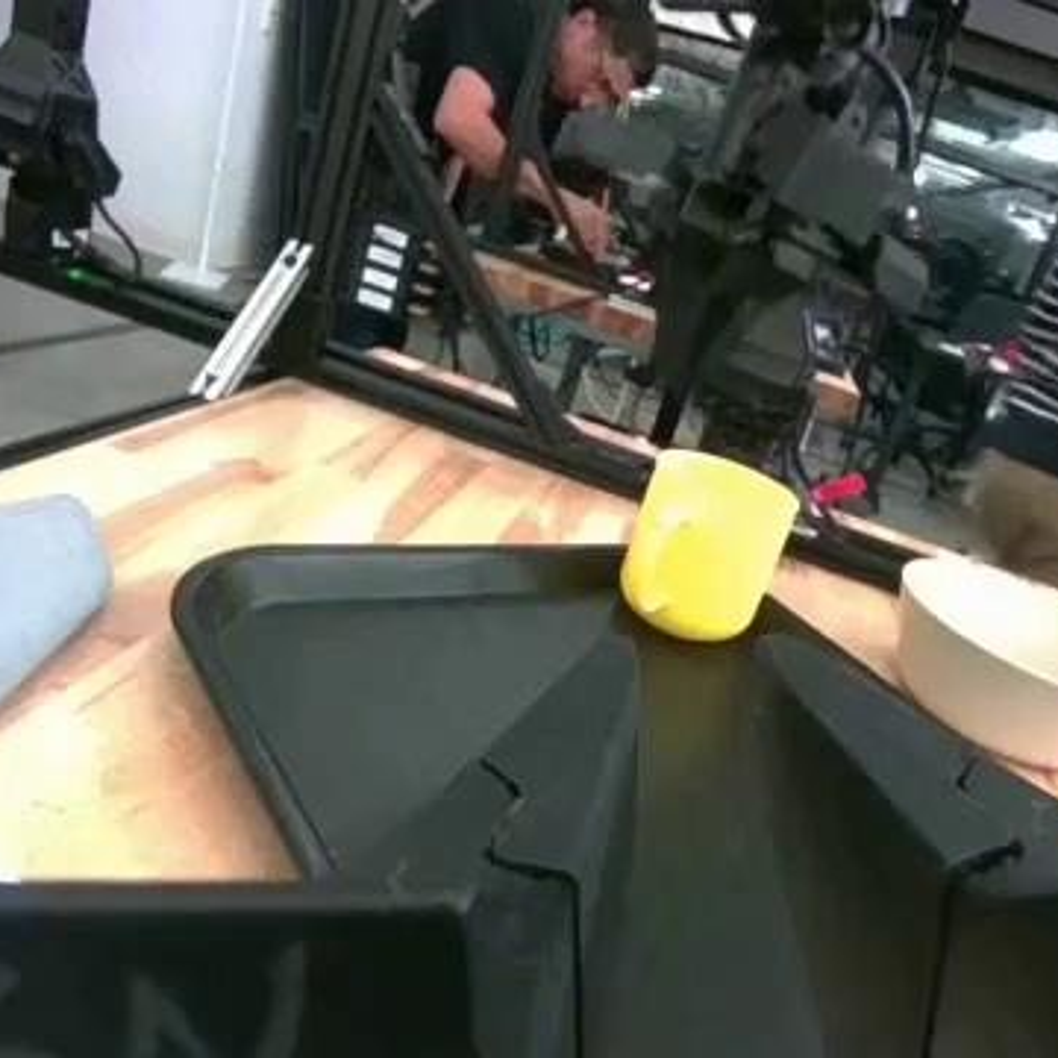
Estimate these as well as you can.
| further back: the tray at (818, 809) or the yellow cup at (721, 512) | The yellow cup. |
